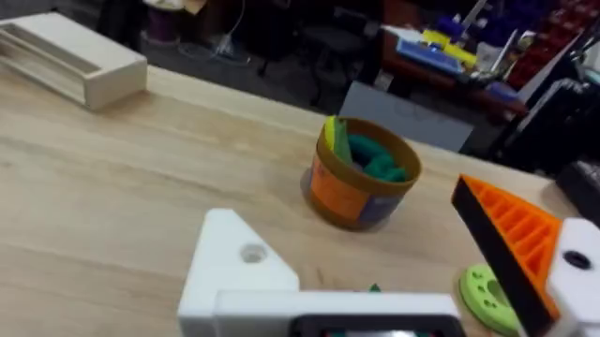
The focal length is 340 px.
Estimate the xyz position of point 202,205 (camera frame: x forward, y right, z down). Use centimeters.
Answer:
(41.8, -11.7, 4.1)

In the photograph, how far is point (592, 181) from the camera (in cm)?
68.2

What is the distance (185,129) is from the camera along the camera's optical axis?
1.709 feet

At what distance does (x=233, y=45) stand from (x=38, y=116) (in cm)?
282.0

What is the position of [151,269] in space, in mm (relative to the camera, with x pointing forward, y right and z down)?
(337, -144, 96)

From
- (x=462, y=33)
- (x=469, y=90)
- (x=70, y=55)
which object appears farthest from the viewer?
(x=462, y=33)

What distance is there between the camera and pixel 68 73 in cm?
47.5

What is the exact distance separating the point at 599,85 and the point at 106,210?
2521 millimetres

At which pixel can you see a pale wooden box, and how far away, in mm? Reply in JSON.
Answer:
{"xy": [69, 64], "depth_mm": 495}

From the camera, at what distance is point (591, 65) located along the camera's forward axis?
2134 millimetres

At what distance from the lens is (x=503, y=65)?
5.343 feet

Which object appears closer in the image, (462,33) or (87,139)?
(87,139)

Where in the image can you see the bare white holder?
(238, 271)

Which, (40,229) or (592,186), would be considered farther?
(592,186)

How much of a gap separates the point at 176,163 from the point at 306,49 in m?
2.902

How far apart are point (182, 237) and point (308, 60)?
2.906 meters

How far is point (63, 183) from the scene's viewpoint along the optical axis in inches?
15.13

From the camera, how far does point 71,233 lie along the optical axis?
342 mm

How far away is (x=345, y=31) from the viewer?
2.895 m
